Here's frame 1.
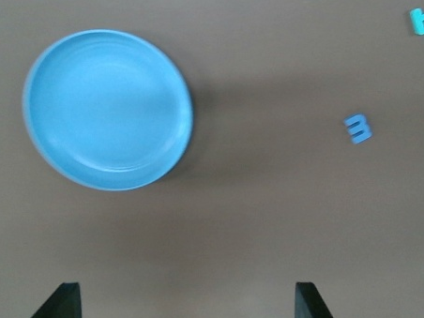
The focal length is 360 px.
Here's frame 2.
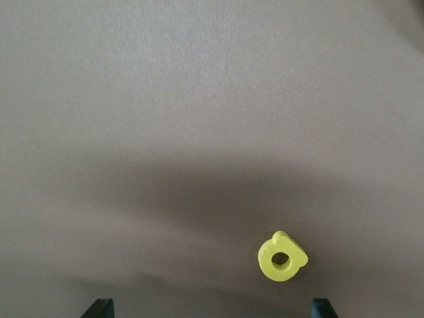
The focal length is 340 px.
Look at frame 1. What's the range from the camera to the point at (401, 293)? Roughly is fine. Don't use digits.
Five hundred seventy millimetres
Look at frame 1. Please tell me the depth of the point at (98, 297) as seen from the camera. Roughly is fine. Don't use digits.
Five hundred sixty-two millimetres
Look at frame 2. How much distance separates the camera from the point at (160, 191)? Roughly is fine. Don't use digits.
One hundred eighty-eight millimetres
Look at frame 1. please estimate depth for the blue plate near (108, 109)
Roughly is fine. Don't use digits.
Four hundred fifty millimetres
